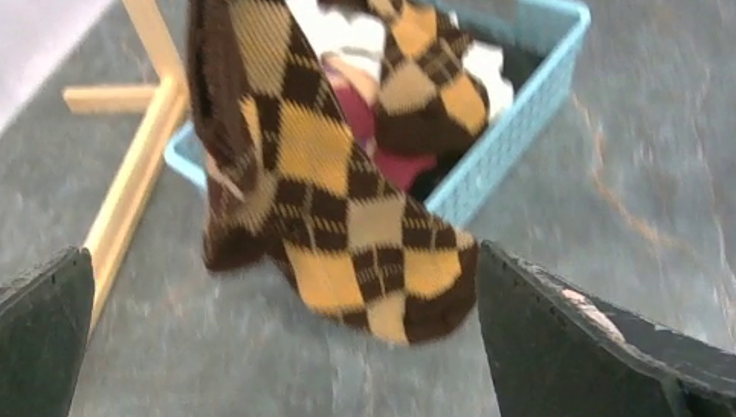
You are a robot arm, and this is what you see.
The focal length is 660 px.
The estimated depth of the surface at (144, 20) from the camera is 563 mm.
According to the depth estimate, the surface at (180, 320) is 499 mm from the camera.
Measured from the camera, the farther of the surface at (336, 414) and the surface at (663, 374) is the surface at (336, 414).
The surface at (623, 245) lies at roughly 493 mm from the camera.
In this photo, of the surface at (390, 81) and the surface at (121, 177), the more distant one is the surface at (121, 177).
